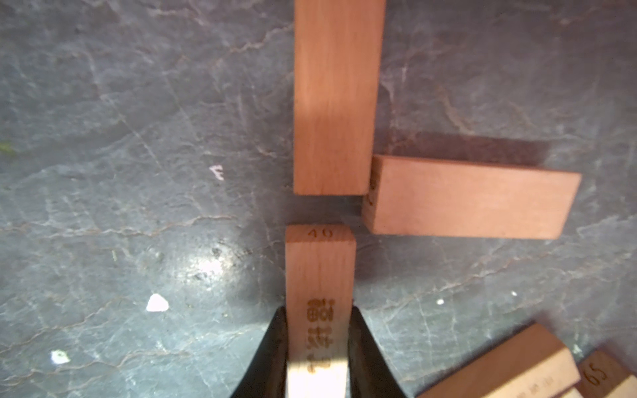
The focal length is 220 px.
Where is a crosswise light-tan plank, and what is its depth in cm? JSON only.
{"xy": [472, 198], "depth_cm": 7.9}
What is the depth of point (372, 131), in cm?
7.0
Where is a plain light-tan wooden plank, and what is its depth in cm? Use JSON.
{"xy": [336, 103], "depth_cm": 6.7}
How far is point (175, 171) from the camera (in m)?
0.080
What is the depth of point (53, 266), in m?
0.085
